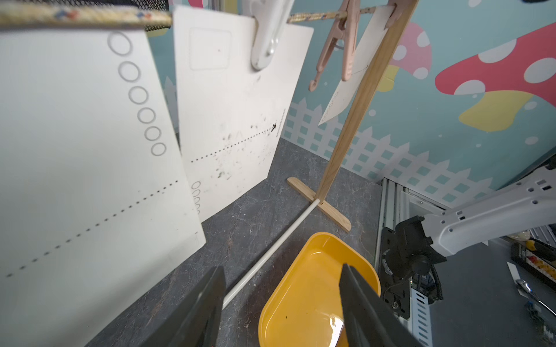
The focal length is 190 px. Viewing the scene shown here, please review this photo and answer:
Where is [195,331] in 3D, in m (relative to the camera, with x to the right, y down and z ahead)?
(-0.028, 0.050, 0.063)

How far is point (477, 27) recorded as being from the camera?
41.4 centimetres

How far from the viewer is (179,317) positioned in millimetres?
61

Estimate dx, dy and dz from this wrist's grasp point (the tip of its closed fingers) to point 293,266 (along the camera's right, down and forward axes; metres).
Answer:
(0.024, 0.127, 0.279)

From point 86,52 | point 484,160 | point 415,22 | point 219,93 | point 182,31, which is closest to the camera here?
point 86,52

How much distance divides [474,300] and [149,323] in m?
0.689

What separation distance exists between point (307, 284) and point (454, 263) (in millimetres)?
422

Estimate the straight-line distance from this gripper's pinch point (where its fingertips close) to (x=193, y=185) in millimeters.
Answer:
84

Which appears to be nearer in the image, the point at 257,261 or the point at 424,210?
the point at 257,261

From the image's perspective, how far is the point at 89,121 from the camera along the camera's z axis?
0.068 m

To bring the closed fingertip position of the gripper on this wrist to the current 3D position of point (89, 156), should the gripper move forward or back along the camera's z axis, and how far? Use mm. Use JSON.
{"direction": "back", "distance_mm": 19}

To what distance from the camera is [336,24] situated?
180mm

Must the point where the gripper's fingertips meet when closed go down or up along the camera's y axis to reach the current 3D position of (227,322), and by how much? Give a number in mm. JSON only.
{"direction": "down", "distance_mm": 211}

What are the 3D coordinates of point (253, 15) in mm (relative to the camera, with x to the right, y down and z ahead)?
(-15, -79, 108)

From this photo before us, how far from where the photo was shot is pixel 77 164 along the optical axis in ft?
0.246

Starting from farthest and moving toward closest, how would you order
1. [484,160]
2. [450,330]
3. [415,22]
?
[484,160]
[415,22]
[450,330]

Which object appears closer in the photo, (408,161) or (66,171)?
(66,171)

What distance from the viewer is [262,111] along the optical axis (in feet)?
0.517

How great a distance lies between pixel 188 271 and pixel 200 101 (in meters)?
0.398

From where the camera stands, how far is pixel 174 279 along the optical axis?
8.3 centimetres

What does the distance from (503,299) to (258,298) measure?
602 millimetres

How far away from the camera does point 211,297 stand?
0.252ft

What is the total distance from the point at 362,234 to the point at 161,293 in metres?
0.545

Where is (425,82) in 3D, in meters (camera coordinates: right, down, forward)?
(0.378, -0.211, 0.506)

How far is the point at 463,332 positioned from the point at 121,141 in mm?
656

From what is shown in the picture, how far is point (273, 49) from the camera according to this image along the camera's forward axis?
0.118 metres

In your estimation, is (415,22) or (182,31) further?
(415,22)
